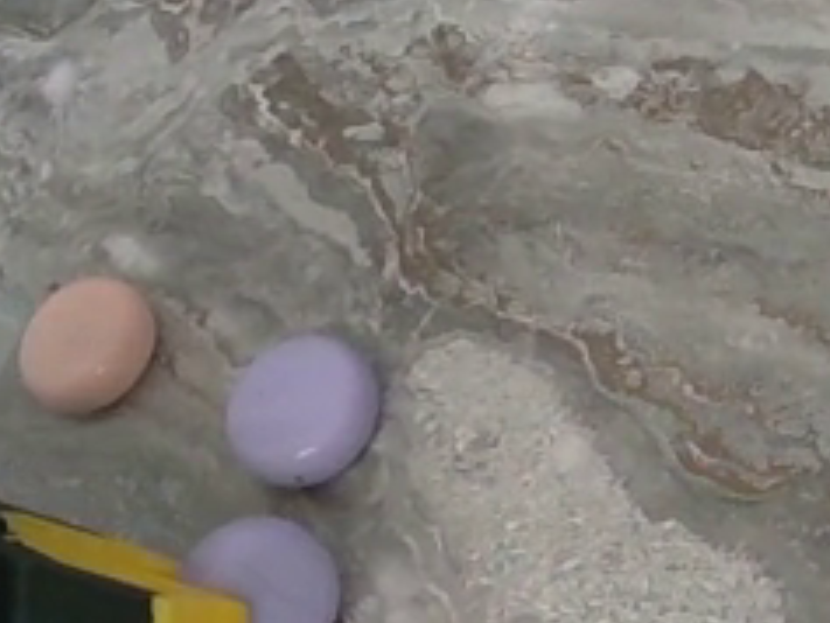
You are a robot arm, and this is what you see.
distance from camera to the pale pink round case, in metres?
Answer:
The pale pink round case sits about 0.46 m away.
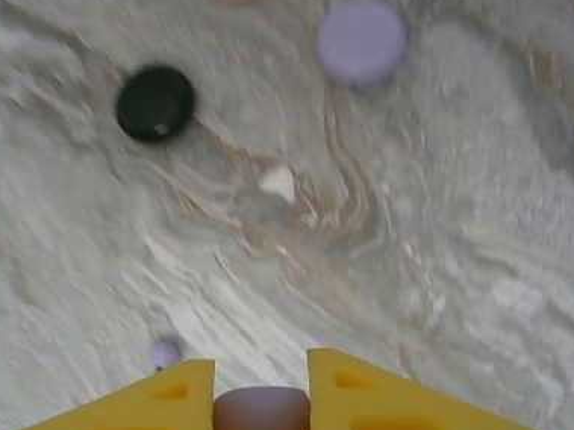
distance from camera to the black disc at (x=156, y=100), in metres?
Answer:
The black disc at (x=156, y=100) sits about 0.34 m away.
